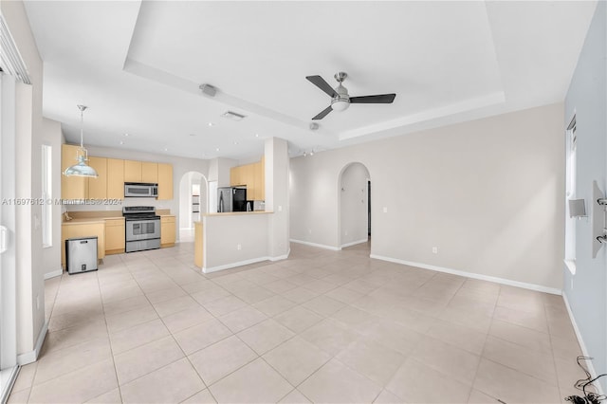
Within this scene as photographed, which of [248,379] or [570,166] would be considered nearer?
[248,379]

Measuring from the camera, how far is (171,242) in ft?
22.3

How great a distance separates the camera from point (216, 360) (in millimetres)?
2018

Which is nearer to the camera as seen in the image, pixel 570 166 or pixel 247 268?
pixel 570 166

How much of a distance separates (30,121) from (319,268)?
4.22 m

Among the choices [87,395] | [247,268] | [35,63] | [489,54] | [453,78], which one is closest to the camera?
[87,395]

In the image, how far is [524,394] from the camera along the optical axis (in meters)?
1.67

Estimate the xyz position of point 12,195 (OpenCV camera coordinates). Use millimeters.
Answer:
(-2249, -48, 1852)

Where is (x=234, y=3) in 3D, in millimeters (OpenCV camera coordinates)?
(-535, -1547, 1863)

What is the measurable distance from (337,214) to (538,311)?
408 cm

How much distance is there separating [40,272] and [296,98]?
3548 millimetres

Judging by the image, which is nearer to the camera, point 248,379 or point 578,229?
point 248,379

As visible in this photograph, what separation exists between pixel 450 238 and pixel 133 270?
595 cm

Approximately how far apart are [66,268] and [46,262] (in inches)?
17.1

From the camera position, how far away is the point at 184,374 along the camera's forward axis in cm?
186

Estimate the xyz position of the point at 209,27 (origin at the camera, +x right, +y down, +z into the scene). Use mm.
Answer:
(-834, -1546, 2115)

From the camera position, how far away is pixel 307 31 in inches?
85.3

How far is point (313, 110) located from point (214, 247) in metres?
3.08

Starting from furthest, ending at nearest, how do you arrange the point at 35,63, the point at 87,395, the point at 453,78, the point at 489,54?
the point at 453,78
the point at 489,54
the point at 35,63
the point at 87,395

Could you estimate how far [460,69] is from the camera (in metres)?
2.81

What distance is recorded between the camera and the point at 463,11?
1.95 metres

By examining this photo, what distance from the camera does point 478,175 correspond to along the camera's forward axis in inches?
160

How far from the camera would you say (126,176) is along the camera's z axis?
6.24 metres
